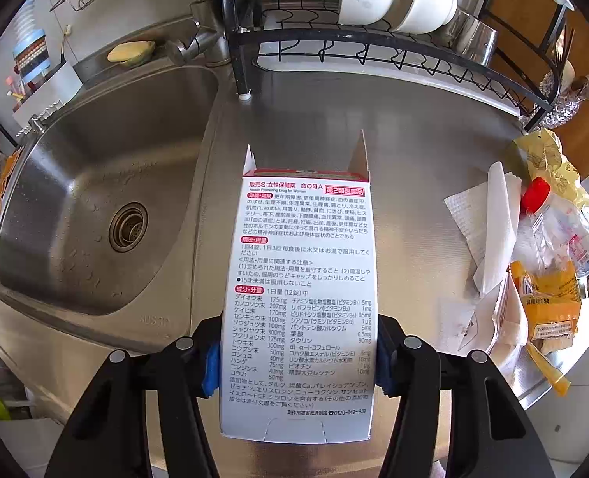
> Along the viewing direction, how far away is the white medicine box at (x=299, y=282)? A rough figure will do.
9 centimeters.
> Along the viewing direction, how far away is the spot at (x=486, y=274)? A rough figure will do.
13 centimeters.
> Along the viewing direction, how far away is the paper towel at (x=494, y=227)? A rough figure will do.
14 centimeters.
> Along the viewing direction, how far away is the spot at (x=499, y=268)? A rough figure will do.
13 centimeters.
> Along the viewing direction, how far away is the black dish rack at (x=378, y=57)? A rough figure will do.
18 centimeters.
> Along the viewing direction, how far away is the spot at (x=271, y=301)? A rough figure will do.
9 centimeters.
